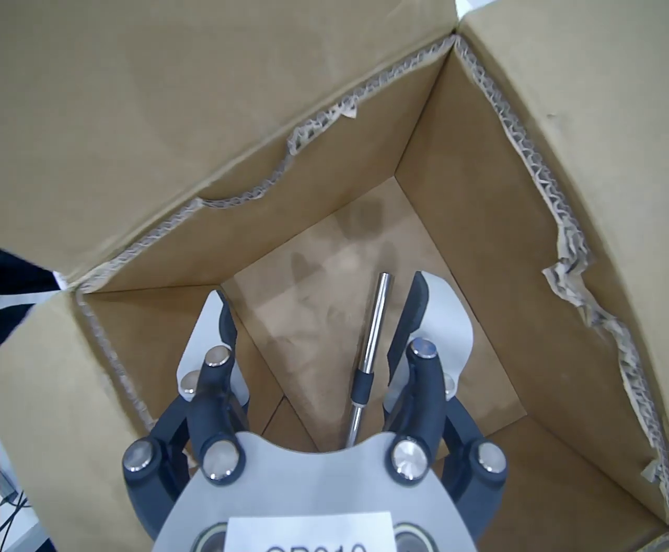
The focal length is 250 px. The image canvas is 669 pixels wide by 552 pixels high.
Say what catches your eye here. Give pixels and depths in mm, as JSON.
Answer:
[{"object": "metal rod", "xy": [374, 324], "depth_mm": 253}]

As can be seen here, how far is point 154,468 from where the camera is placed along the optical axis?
0.217ft

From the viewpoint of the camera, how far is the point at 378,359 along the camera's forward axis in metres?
0.269

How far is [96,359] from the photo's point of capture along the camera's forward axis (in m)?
0.130

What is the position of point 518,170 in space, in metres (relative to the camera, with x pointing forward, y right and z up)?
(0.111, 0.088, 0.049)

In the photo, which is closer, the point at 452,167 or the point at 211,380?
the point at 211,380

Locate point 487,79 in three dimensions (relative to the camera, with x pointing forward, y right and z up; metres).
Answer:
(0.105, 0.072, 0.090)

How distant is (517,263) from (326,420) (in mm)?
238

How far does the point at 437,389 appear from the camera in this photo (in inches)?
2.91

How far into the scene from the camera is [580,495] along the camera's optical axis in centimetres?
16.7

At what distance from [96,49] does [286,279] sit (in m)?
0.218

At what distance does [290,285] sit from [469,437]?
21.4 centimetres

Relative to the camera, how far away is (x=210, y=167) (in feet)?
0.376

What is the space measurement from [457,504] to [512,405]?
0.868 ft

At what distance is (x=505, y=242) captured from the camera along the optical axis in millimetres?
149

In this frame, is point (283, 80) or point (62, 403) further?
point (62, 403)

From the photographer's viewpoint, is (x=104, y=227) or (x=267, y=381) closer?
(x=104, y=227)

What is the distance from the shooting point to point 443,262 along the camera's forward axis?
25.5cm
